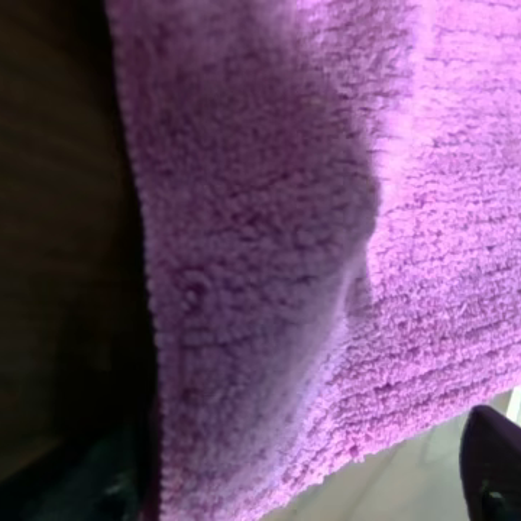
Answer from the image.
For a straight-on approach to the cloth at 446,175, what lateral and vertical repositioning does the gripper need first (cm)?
4.0 cm to the right; 3.8 cm up
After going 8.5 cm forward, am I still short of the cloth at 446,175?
No
